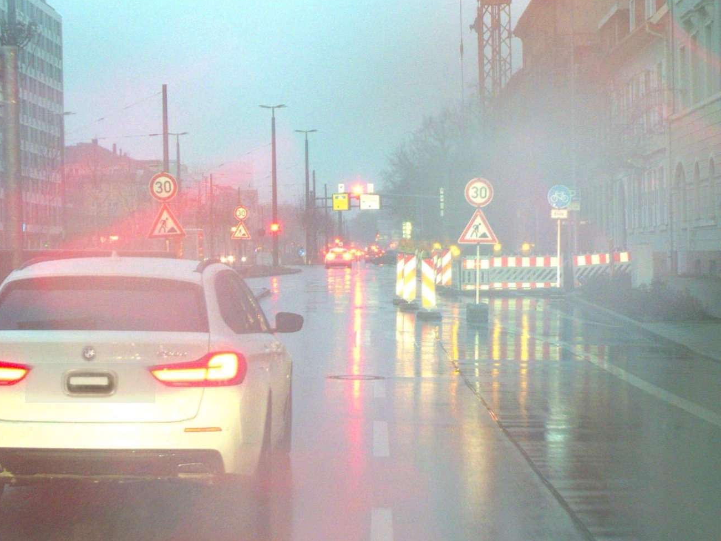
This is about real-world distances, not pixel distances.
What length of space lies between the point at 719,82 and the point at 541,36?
60.6ft

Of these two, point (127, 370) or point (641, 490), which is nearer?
point (127, 370)

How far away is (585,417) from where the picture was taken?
161 ft

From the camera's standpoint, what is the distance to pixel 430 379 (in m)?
44.7

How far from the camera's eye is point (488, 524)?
39.6 meters

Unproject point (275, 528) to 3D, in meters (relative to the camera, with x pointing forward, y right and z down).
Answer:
(9.57, -0.43, 1.29)

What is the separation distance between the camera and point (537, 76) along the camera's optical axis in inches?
1919

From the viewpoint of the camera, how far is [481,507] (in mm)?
39632

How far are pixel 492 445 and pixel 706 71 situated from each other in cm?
2266

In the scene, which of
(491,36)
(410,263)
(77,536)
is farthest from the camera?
(410,263)

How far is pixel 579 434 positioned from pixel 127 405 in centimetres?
4003

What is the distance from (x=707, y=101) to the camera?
58161 millimetres

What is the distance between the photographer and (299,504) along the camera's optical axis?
31.6ft

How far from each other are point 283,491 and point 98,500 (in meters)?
0.94

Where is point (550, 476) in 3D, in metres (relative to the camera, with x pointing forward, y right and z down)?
(39.50, 3.95, 4.26)

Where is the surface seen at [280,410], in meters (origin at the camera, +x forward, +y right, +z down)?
(10.74, -0.45, 0.79)

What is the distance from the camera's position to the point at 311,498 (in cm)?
962

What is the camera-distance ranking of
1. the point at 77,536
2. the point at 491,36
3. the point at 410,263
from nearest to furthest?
the point at 77,536
the point at 491,36
the point at 410,263

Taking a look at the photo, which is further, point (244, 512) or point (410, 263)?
point (410, 263)

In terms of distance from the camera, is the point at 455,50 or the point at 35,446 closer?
the point at 35,446

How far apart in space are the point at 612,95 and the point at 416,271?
22.3 ft

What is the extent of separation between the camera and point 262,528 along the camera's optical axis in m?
9.59

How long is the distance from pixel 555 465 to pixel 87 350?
40081mm
